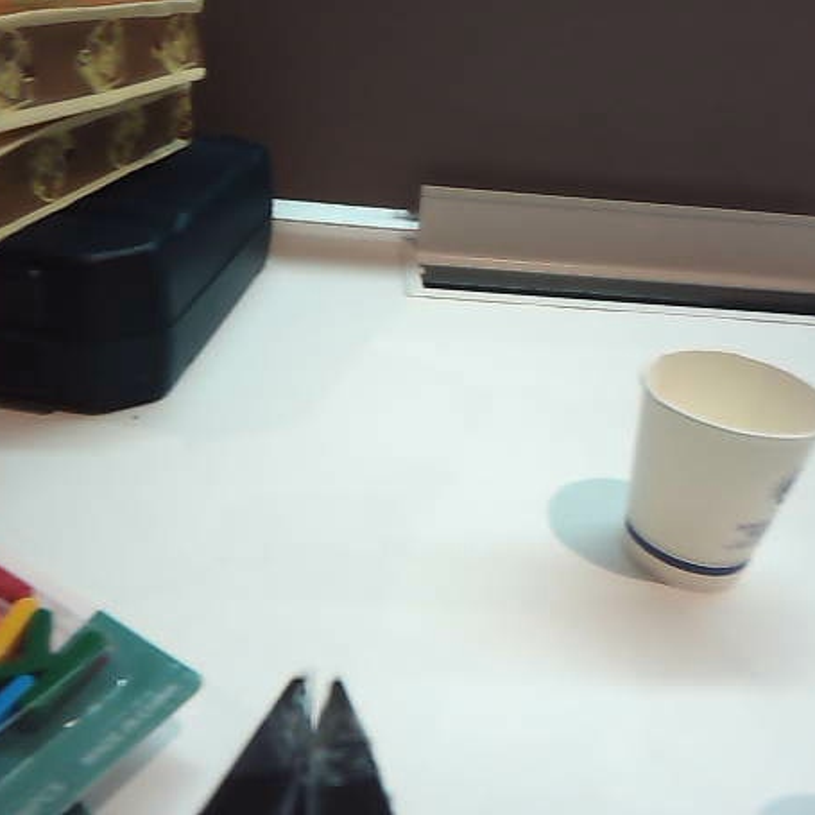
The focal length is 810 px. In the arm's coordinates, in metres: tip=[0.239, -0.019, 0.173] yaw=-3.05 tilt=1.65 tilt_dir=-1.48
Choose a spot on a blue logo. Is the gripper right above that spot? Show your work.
Blue logo: pixel (783, 489)
Spot straight below the gripper: below the picture
Error right in the picture ≈ 0.165 m
Error up in the picture ≈ 0.205 m
Picture right, in the arm's axes = (cos(yaw), sin(yaw)) = (cos(-3.05), sin(-3.05)) = (-0.996, -0.091)
Picture up, in the arm's axes = (-sin(yaw), cos(yaw)) = (0.091, -0.996)
Move = error right * picture right + error up * picture up = 0.165 * (-0.996, -0.091) + 0.205 * (0.091, -0.996) = (-0.146, -0.219) m
Goal = tip + move = (0.239, -0.019) + (-0.146, -0.219) = (0.093, -0.238) m
Length of the move = sqrt((-0.146)^2 + (-0.219)^2) = 0.263 m
Lined up (within 0.02 m)? 0.263 >= 0.02, so no
